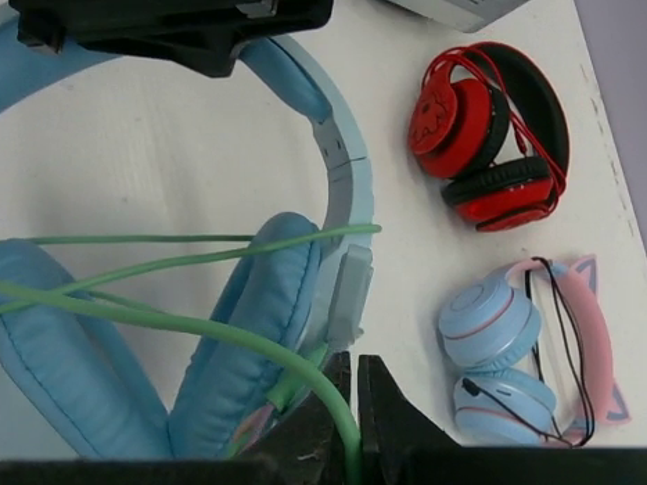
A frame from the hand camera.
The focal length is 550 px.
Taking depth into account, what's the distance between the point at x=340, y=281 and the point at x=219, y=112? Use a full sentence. The straight-line distance between the point at x=340, y=281 and the point at x=219, y=112 is 25.3 centimeters.
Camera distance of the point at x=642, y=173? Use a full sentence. From where the picture was taken, the point at x=642, y=173 is about 59.6 centimeters away.
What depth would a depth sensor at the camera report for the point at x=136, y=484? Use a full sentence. The camera is separated from the point at x=136, y=484 by 3.7 centimeters.
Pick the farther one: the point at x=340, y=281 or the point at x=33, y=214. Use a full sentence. Between the point at x=340, y=281 and the point at x=33, y=214, the more distant from the lens is the point at x=33, y=214.
